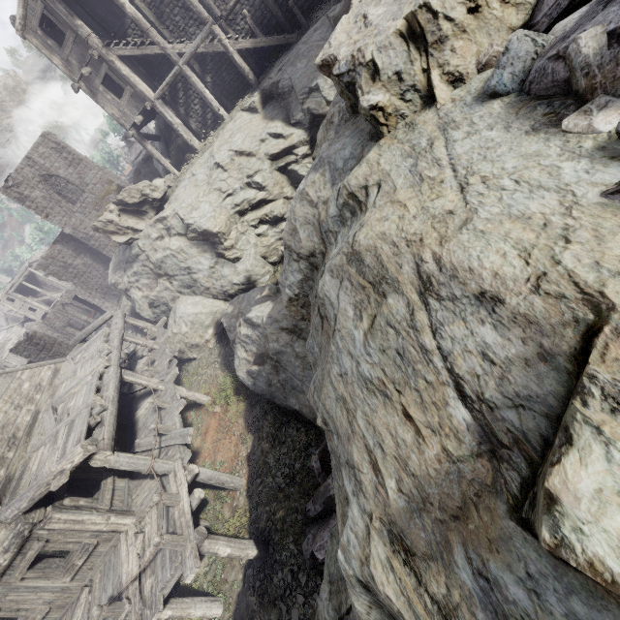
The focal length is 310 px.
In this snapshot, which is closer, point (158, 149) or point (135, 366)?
point (135, 366)

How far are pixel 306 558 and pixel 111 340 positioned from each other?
40.1ft

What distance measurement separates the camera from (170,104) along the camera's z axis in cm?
1819

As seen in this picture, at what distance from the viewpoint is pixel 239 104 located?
16156 mm

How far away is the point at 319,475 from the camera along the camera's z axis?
8.06 m

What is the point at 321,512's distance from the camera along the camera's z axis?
289 inches

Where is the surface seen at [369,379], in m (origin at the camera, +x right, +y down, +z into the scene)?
(0.41, 0.48, 2.16)

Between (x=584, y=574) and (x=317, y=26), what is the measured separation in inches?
693

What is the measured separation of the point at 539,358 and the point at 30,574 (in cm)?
1303

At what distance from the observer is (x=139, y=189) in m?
15.4

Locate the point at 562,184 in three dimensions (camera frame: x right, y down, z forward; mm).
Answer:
(1258, -625, 1545)

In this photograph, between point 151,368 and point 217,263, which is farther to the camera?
point 217,263

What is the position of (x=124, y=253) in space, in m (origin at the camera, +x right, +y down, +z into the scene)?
(-11.17, -3.41, 18.67)

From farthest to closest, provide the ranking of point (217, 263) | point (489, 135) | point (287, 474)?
point (217, 263) → point (287, 474) → point (489, 135)

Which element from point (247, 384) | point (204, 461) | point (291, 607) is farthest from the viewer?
point (204, 461)

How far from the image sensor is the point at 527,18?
8.63ft

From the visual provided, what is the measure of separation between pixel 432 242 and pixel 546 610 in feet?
5.72

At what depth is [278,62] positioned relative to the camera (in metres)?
15.3

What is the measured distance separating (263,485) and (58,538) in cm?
560

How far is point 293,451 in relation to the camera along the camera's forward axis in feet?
32.3

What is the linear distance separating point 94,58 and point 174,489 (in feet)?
64.8

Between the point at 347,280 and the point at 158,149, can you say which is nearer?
the point at 347,280

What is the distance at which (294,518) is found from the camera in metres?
8.72
